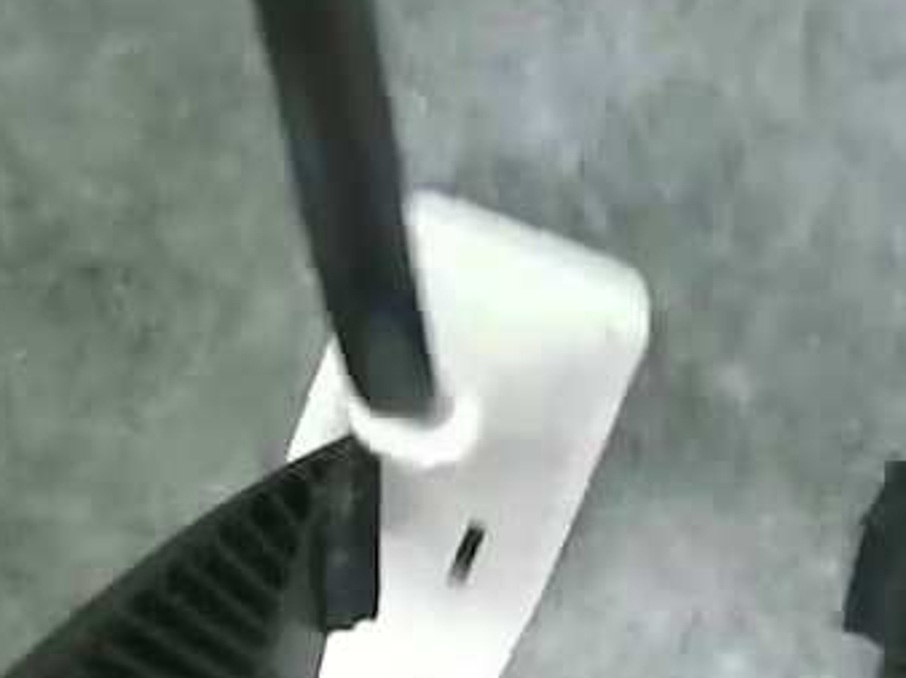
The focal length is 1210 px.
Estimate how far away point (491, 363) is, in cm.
14.0
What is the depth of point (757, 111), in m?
0.135
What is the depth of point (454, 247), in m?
0.136
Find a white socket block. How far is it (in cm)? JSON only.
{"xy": [478, 467], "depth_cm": 14.4}
